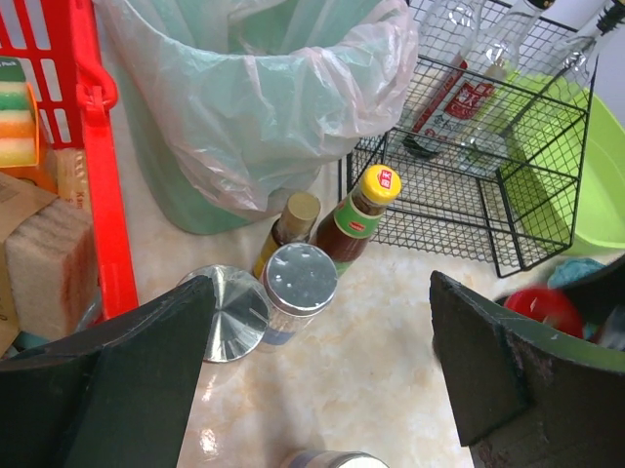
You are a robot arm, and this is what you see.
Cutting the print down the middle and keeping only the left piece, would you still have most of the sponge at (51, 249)?
A) yes
B) no
A) yes
For which would a laser rangefinder at the camera measure a shorter light flight time: the sponge or the small bottle at (344, 234)?
A) the sponge
B) the small bottle
A) the sponge
To set a cup down right next to the sponge, which side of the image should it go on, right or left?
A) right
B) left
B) left
Advising a photographer using on-camera flash on two matching objects: which risks being underexposed, the small bottle at (344, 234) or the sponge?
A) the sponge
B) the small bottle
B) the small bottle
